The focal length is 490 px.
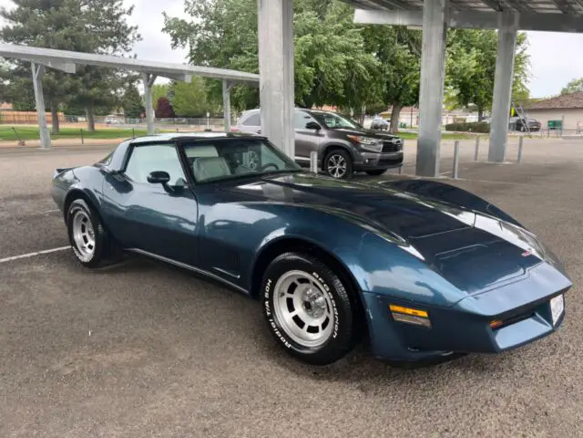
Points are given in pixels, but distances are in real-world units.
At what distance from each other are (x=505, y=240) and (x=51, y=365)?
114 inches

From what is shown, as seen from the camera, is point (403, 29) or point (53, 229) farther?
point (403, 29)

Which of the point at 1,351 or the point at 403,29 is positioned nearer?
the point at 1,351

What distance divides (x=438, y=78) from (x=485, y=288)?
1104 centimetres

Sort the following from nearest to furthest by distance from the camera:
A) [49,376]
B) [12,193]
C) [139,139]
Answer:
1. [49,376]
2. [139,139]
3. [12,193]

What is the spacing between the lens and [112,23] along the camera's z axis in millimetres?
46781

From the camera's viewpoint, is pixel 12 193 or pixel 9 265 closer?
pixel 9 265

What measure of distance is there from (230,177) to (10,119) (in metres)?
69.1

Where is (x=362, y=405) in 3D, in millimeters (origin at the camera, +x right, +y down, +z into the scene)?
(369, 973, 2578)

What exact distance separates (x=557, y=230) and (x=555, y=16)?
14.1m

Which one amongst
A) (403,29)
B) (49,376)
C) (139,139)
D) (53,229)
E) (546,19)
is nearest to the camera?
(49,376)

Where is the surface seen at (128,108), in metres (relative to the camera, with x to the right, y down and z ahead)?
(-16.93, -11.52, 51.38)

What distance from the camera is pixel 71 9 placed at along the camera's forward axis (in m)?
42.8

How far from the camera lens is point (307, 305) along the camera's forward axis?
3010 mm

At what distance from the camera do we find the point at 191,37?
104 feet

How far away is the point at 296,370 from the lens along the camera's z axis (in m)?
2.93

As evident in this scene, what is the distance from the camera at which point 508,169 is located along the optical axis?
48.1ft

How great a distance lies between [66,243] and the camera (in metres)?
5.88

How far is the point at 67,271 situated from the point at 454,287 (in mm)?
3786

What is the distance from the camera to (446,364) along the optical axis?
3.01 meters

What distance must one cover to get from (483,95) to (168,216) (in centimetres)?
4489

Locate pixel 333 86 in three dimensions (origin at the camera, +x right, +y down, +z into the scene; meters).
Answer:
(2.50, -7.81, 29.09)

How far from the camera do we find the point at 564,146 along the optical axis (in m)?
27.3
